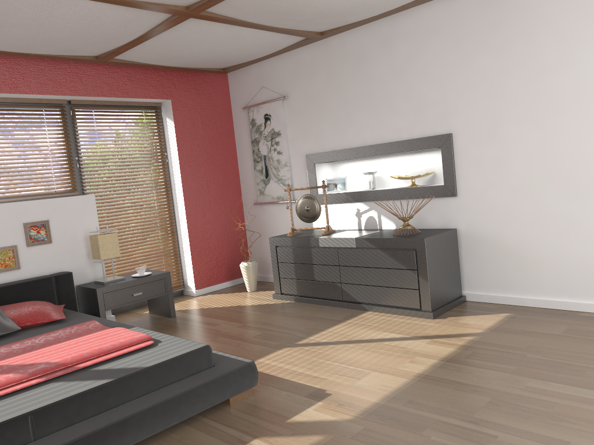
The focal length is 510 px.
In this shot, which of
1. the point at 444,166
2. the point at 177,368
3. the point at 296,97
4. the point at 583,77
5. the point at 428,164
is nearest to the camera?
the point at 177,368

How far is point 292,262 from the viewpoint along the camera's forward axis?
4.79 m

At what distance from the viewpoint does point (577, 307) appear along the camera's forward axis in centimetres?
363

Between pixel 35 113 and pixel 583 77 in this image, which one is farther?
pixel 35 113

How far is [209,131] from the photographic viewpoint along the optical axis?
18.8 feet

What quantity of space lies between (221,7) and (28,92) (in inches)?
78.2

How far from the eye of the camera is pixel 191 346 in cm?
278

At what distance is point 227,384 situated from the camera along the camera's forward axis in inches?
104

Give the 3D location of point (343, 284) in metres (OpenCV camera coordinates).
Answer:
(0.40, 0.53, 4.39)

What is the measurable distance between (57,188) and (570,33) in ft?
14.2

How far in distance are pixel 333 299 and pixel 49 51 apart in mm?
3093

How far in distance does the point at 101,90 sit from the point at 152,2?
5.83 ft

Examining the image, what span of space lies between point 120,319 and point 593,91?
14.1 feet

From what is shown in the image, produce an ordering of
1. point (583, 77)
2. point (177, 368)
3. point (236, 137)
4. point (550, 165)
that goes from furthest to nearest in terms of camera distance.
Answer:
point (236, 137), point (550, 165), point (583, 77), point (177, 368)

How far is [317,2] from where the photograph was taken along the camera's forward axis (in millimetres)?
3500

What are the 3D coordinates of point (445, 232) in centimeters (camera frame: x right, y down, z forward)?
(115, 8, 400)

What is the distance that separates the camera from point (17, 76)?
14.2ft

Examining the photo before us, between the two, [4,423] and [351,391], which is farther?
[351,391]

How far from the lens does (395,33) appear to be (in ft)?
14.3

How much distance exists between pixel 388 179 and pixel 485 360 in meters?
2.31

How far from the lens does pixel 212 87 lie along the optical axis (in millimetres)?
5762

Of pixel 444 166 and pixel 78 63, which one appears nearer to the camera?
pixel 444 166

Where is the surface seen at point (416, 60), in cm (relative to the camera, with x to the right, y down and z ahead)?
(99, -134, 425)
